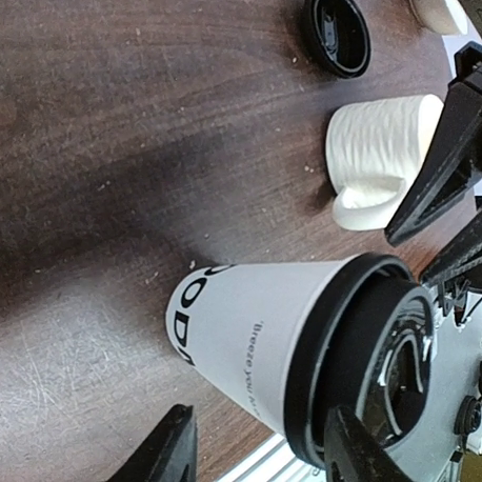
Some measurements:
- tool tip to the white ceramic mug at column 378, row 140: 214 mm.
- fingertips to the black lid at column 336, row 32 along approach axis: 278 mm.
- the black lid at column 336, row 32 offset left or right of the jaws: 68 mm to the right.
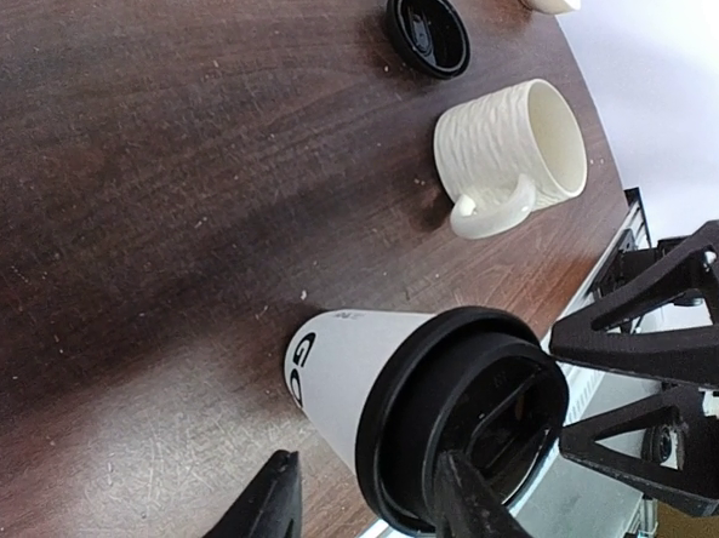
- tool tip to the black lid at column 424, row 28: 334 mm.
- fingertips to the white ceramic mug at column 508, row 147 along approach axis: 194 mm.
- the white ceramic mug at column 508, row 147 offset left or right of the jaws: 90 mm to the right.
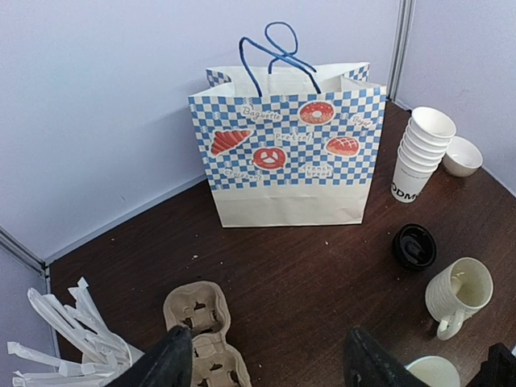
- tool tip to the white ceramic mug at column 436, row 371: 293 mm.
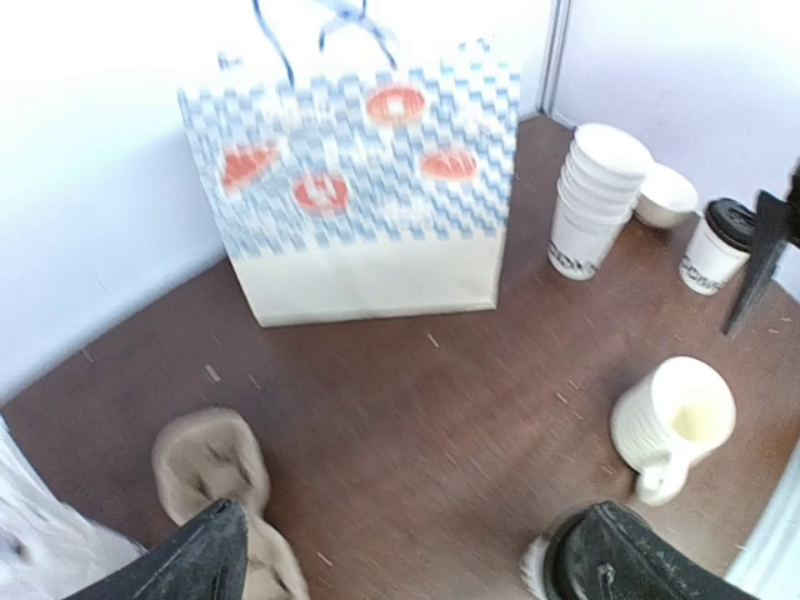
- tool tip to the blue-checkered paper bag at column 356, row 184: 313 mm.
